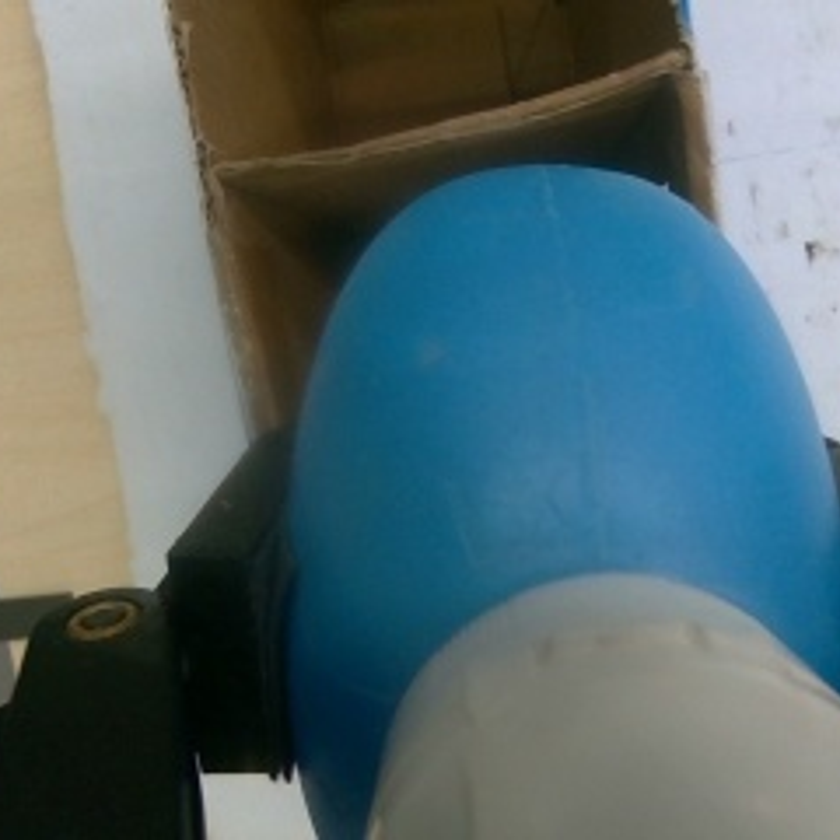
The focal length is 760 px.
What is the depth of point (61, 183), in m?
0.338
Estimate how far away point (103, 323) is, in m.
0.340
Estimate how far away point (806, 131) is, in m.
0.298
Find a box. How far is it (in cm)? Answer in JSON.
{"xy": [358, 96], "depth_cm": 30.5}
